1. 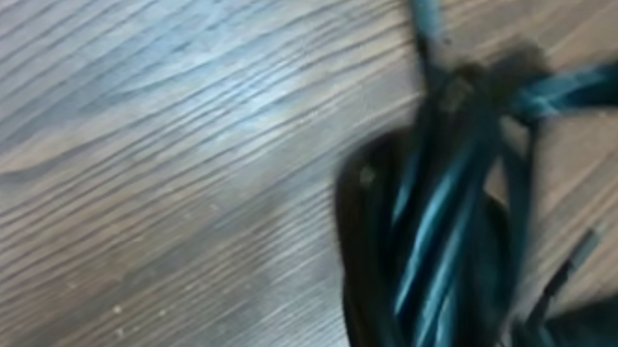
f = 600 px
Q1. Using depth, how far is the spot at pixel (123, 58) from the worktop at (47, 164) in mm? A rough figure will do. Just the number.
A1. 58

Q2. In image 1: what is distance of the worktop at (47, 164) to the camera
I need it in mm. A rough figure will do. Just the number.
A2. 293

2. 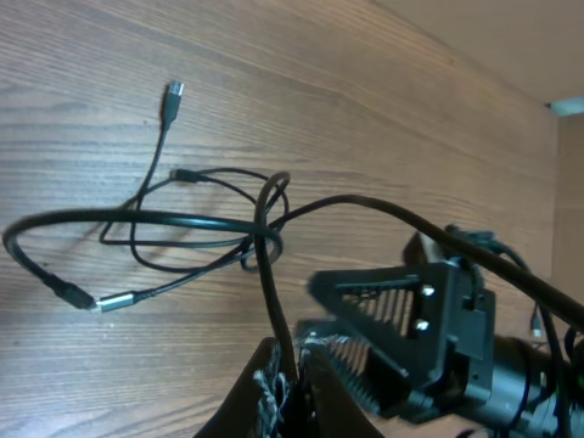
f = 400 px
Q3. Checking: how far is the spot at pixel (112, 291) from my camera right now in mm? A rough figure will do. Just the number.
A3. 378

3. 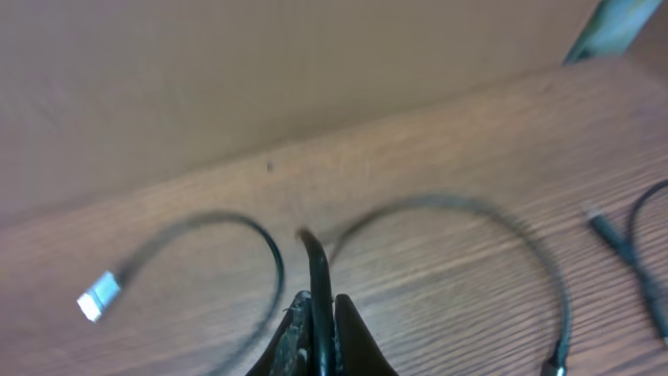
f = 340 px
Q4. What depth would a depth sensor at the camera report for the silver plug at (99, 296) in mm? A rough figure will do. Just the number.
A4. 267

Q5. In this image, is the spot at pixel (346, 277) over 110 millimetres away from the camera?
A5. Yes.

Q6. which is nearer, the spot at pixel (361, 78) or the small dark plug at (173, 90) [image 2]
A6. small dark plug at (173, 90)

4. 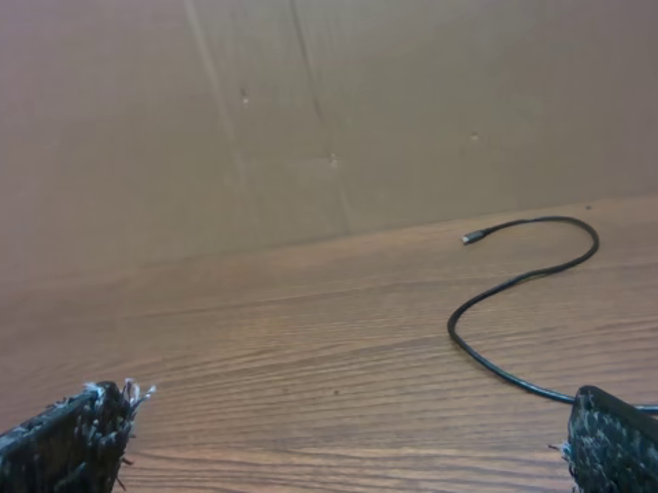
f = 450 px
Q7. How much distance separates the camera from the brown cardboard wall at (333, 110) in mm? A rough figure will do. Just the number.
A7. 591

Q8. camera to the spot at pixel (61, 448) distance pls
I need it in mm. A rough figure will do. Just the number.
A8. 75

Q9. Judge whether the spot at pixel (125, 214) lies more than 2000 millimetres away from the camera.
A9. No.

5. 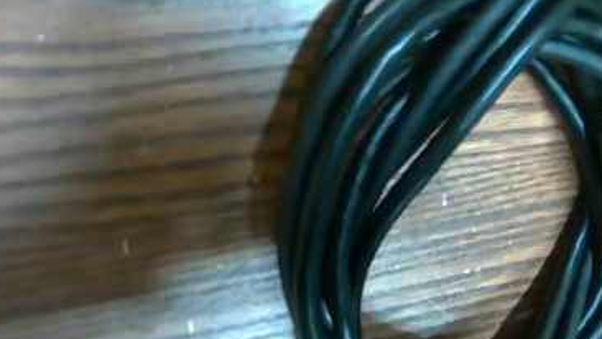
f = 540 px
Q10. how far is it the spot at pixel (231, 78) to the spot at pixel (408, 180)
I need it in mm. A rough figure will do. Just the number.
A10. 43

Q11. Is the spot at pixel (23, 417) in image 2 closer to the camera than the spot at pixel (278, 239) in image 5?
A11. No.

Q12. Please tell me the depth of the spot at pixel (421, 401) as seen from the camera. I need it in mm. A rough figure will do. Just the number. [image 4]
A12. 335

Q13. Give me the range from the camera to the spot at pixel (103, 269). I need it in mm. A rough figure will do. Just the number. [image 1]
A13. 298

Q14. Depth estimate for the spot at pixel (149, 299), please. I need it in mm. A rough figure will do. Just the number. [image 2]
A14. 397

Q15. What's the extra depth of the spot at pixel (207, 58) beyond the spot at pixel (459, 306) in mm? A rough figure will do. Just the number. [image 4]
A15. 170

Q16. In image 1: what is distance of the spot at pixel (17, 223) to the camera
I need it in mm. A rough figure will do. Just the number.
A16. 292

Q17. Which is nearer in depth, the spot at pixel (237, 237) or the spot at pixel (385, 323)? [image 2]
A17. spot at pixel (385, 323)

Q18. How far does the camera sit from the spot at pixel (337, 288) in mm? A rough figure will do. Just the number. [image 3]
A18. 255

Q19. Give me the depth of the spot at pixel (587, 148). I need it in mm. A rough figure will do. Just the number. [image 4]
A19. 533

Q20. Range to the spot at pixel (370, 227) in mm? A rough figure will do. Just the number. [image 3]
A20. 282

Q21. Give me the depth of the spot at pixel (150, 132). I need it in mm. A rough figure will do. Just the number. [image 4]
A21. 671

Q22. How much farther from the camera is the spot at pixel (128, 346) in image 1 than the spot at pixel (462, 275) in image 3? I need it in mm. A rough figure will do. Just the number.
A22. 47

